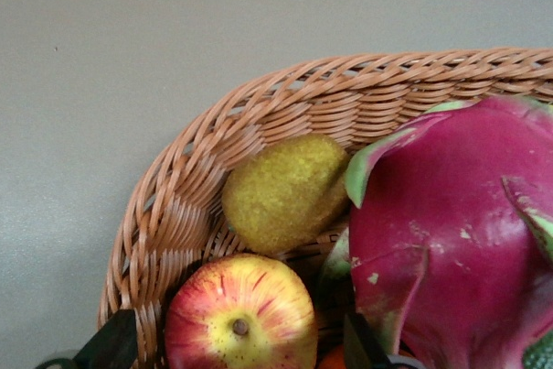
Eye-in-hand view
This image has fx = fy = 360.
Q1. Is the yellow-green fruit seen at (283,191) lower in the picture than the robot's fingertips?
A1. No.

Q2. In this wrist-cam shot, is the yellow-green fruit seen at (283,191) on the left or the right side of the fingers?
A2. Right.

